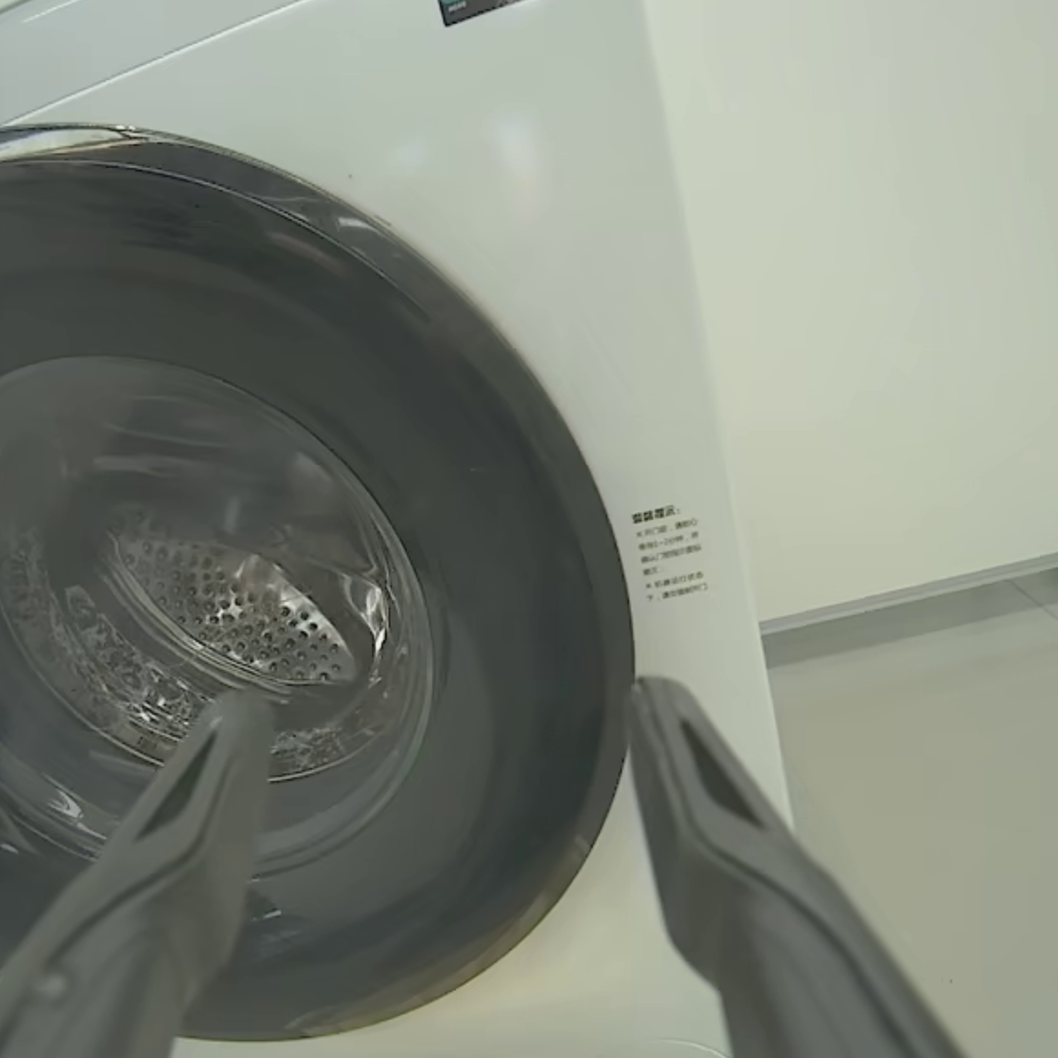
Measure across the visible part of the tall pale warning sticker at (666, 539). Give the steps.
True span ≈ 4.6 cm
Edges: (662, 505), (674, 599)
Apparent span = √((674 − 662)² + (599 − 505)²) = 95 px
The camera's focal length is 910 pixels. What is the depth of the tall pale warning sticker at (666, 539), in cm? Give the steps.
Depth = focal length × true span / apparent span = 910 × 4.6 / 95 = 44.1 cm
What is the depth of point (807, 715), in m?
1.057
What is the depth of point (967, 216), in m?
0.953
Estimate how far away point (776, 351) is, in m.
1.017
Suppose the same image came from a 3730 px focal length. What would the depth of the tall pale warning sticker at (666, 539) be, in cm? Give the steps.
Depth = focal length × true span / apparent span = 3730 × 4.6 / 95 = 180.6 cm
